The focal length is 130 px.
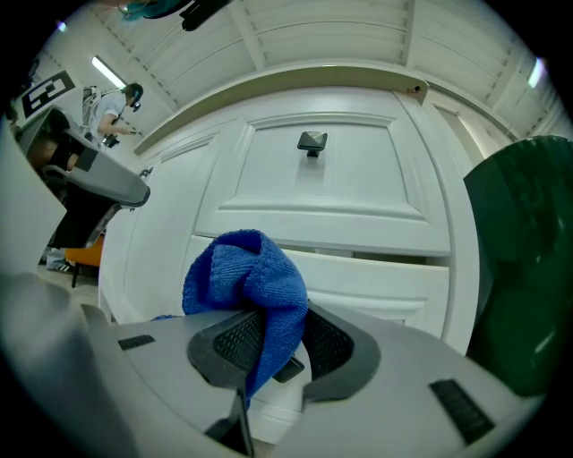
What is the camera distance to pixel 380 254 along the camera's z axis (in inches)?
4.17

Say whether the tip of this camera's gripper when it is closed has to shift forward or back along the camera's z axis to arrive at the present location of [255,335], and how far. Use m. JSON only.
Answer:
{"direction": "back", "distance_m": 0.028}

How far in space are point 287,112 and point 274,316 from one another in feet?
0.869

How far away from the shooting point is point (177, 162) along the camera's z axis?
0.231m

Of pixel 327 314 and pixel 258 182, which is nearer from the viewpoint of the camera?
pixel 327 314

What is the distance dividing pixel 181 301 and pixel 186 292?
0.272 ft

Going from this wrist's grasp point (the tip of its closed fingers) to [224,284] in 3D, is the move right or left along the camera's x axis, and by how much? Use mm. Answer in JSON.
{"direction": "left", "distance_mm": 31}

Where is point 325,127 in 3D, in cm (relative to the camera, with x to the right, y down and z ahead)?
(5.5, -14.9, 15.6)

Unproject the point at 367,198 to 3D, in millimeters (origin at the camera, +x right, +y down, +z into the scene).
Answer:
(82, -36, 122)

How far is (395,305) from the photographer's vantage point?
8.8 cm

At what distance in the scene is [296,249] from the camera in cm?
12.3

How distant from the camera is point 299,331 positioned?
0.280 feet

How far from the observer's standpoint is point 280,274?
0.280 ft

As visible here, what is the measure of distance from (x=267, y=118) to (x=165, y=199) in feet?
0.774

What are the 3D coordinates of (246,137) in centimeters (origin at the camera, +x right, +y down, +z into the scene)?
(-6.0, -14.9, 17.8)

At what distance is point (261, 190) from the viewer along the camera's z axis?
15.2cm

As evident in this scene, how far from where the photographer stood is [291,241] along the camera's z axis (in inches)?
4.87

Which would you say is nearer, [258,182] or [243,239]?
[243,239]

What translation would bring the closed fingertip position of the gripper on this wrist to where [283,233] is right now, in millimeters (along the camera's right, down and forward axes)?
(4, -53, 20)

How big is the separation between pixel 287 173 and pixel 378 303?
16.1cm

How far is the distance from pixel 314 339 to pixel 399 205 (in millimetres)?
141

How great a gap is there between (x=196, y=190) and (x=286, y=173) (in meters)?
0.138

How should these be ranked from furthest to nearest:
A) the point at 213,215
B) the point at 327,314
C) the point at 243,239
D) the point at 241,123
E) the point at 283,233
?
1. the point at 241,123
2. the point at 213,215
3. the point at 283,233
4. the point at 243,239
5. the point at 327,314

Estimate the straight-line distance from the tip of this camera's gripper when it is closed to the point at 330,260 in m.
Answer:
0.055

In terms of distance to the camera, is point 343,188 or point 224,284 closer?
point 224,284

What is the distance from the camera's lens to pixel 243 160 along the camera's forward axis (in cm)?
16.9

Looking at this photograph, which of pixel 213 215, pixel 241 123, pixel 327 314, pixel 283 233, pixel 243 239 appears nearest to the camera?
pixel 327 314
